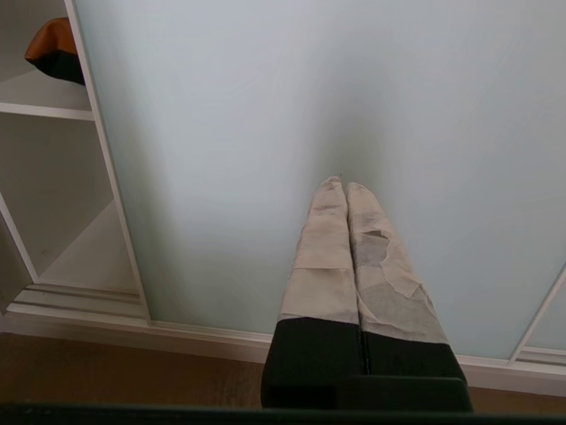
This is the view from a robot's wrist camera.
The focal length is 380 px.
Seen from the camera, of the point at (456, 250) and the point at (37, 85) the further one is the point at (37, 85).
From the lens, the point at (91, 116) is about 709 mm away.
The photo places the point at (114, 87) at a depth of 596 mm.
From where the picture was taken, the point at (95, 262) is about 1070 mm away.
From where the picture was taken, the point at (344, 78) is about 536 mm away.
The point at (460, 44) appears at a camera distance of 488 mm.
